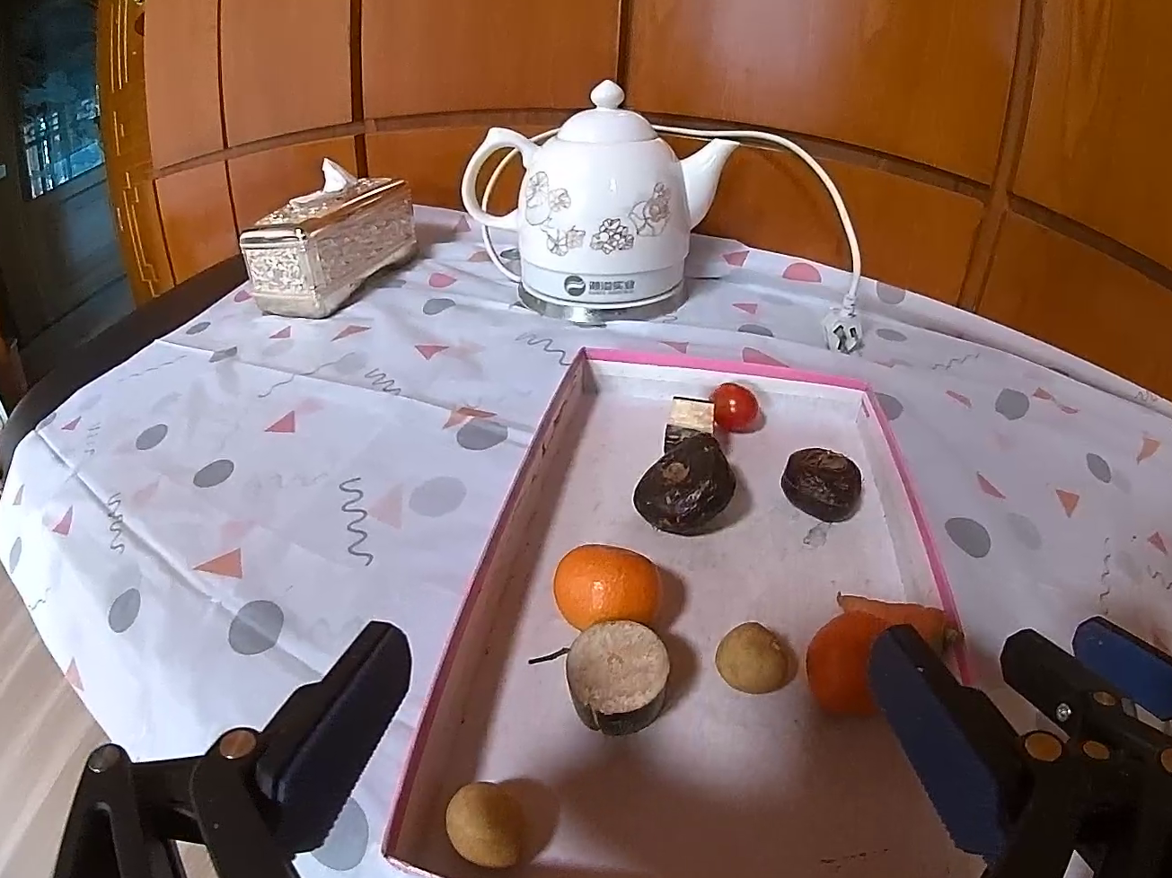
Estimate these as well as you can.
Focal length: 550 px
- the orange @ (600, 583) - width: 3.8 centimeters
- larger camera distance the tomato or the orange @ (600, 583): the tomato
